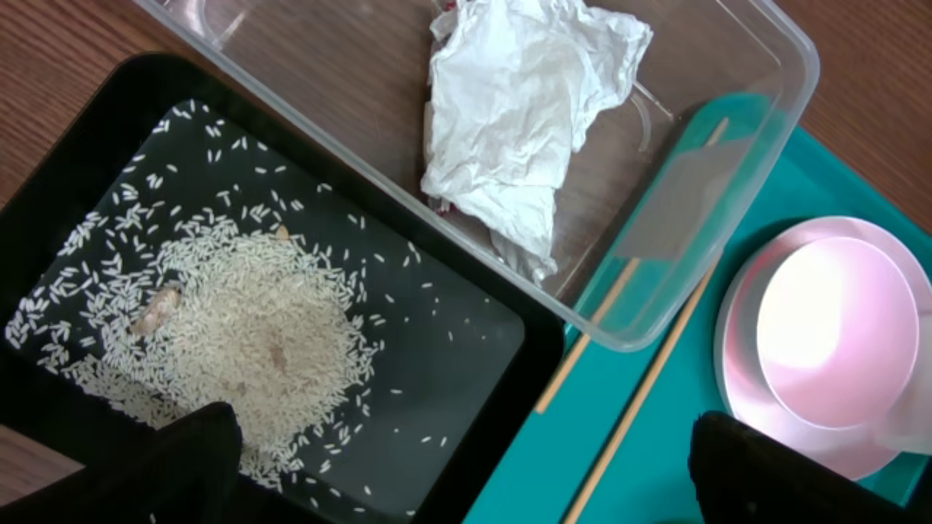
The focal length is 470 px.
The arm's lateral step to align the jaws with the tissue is 36 millimetres right.
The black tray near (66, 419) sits 256 millimetres from the gripper's fingertips.
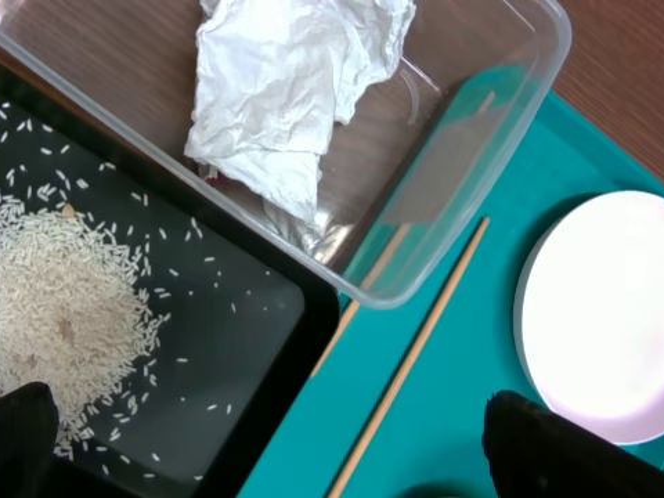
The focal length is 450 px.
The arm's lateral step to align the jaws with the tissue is 11 millimetres right.
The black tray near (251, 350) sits 198 millimetres from the gripper's fingertips.
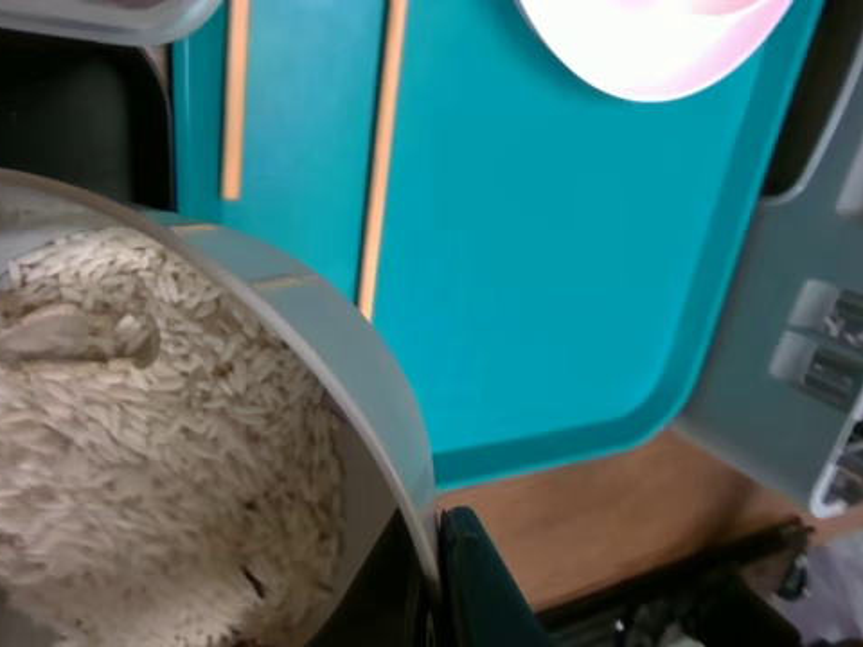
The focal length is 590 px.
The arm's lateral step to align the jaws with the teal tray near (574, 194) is 69 millimetres right.
